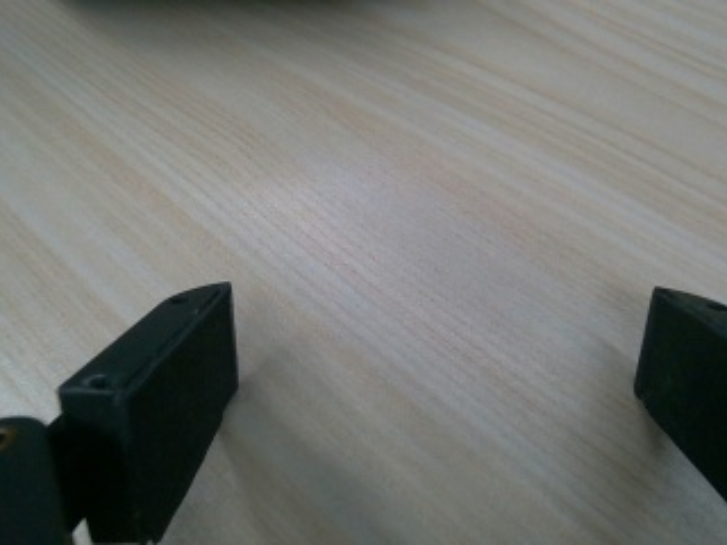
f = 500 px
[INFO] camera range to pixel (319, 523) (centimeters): 9.4
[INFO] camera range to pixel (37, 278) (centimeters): 12.1
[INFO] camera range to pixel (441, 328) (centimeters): 11.0
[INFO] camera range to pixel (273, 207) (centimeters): 12.7
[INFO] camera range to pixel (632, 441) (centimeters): 9.7
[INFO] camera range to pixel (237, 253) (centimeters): 12.1
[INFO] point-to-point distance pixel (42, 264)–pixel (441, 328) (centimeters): 9.7
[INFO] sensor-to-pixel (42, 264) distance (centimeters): 12.2
